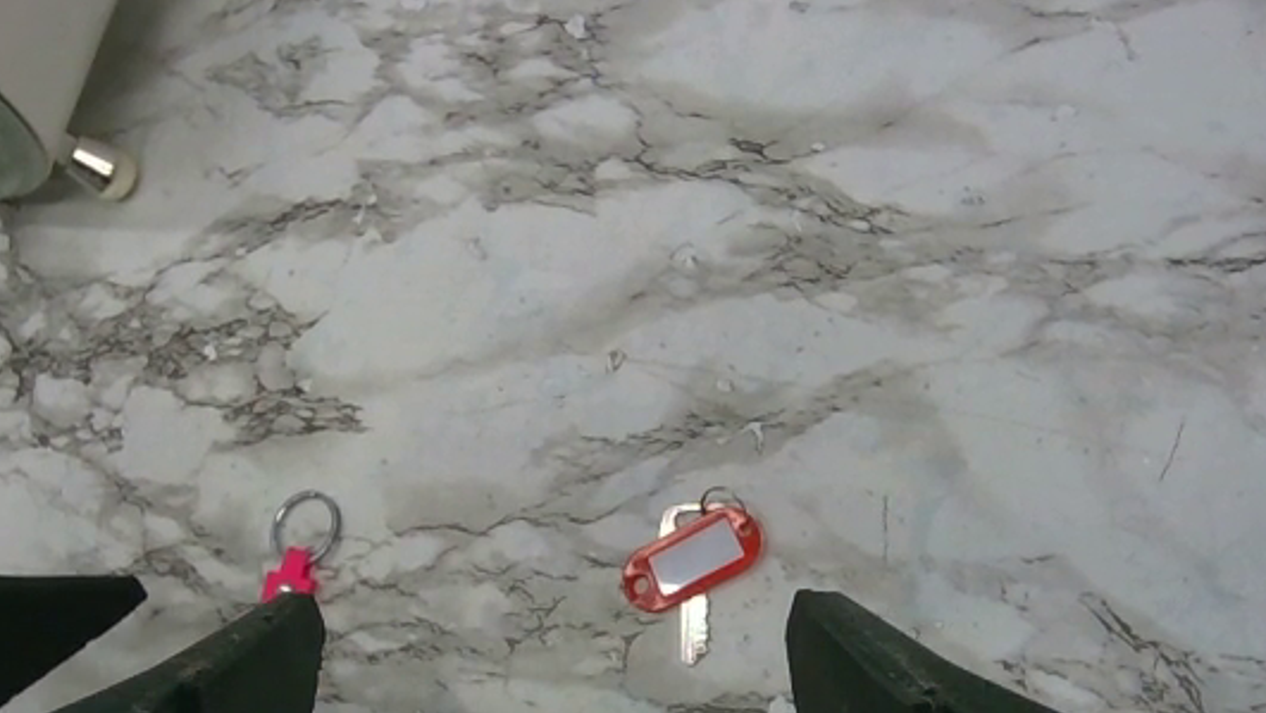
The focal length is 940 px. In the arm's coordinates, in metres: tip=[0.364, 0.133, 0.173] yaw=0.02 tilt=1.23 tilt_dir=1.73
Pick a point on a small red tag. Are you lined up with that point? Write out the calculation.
Small red tag: at (282, 573)
Where the gripper would land if lowered straight down: (739, 704)
Offset right in the picture ≈ -0.169 m
Offset up in the picture ≈ 0.054 m
Picture right, in the arm's axes = (cos(yaw), sin(yaw)) = (cos(0.02), sin(0.02)) = (1.000, 0.020)
Picture up, in the arm's axes = (-sin(yaw), cos(yaw)) = (-0.020, 1.000)
Move = offset right × picture right + offset up × picture up = -0.169 × (1.000, 0.020) + 0.054 × (-0.020, 1.000) = (-0.170, 0.051) m
New position = tip + move = (0.364, 0.133) + (-0.170, 0.051) = (0.194, 0.184) m
Distance to move = √((-0.170)² + 0.051²) = 0.177 m
Lined up (within 0.02 m)? 0.177 ≥ 0.02, so no
